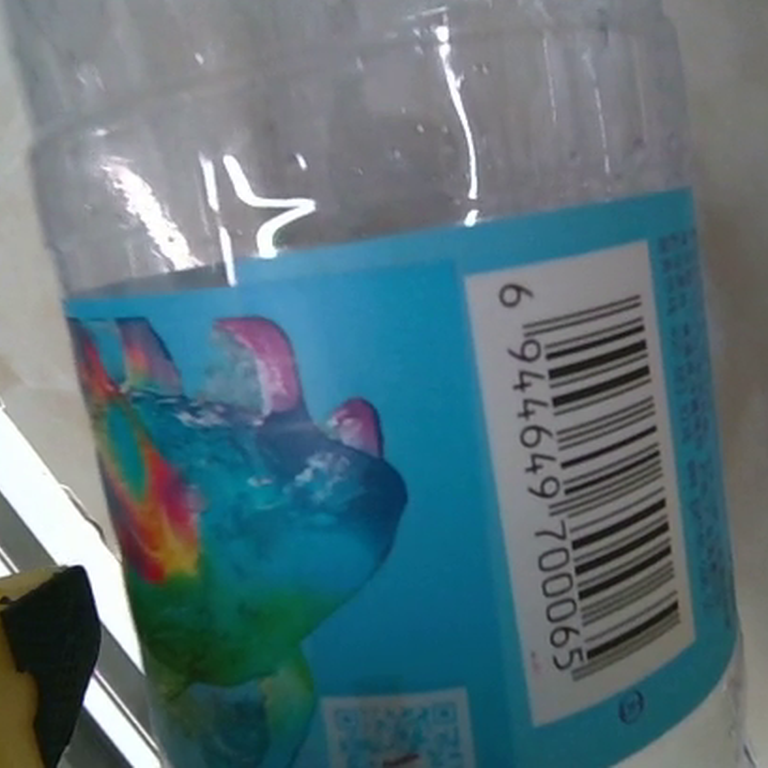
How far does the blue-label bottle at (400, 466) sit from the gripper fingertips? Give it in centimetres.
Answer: Around 4.5cm
